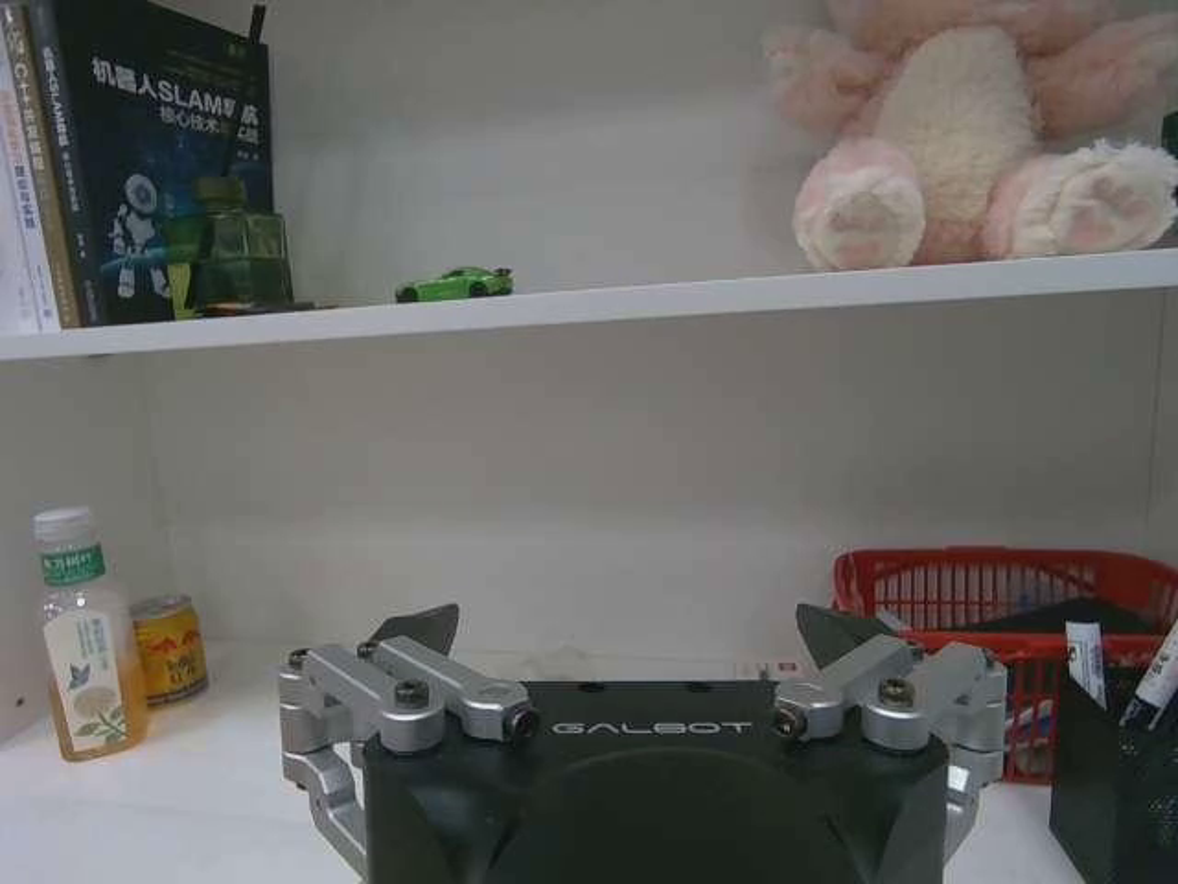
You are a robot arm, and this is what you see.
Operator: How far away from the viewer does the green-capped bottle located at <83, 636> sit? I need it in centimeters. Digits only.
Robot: 57.6
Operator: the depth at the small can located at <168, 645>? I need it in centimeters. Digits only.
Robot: 65.8
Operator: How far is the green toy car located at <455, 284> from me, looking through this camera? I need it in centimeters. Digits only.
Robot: 49.0
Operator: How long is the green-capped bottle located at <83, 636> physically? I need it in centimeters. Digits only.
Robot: 20.5
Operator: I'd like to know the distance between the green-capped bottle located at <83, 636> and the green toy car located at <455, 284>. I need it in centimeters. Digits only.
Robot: 41.9
